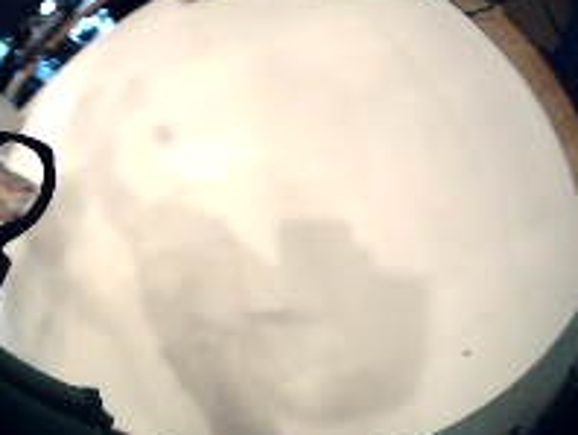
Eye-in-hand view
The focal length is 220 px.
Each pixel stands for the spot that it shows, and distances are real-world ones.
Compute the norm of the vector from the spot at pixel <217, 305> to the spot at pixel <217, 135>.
About 14.4 cm
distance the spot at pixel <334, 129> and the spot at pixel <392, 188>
About 6.3 cm
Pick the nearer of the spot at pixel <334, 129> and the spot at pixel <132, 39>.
The spot at pixel <334, 129>
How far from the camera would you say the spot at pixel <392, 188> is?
About 16.0 cm
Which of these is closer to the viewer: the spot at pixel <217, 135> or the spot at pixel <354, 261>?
The spot at pixel <354, 261>
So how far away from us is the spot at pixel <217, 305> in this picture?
About 15.7 cm
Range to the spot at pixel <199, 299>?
About 16.0 cm
